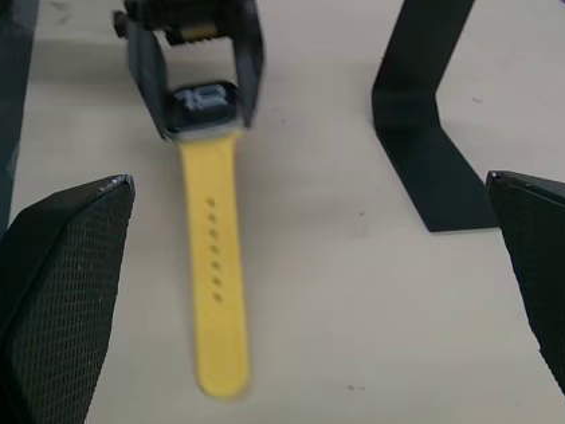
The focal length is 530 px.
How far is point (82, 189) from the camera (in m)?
0.087
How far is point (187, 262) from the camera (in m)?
0.257
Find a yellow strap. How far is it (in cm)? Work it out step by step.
Pixel: (208, 159)
Edges: (209, 140), (220, 396)
Span in pixels = √((220 − 209)² + (396 − 140)²) = 256 px
Real span ≈ 10.8 cm
Depth = focal length × real span ÷ span in pixels = 530 × 10.8 ÷ 256 = 22.4 cm
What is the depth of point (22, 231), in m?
0.072
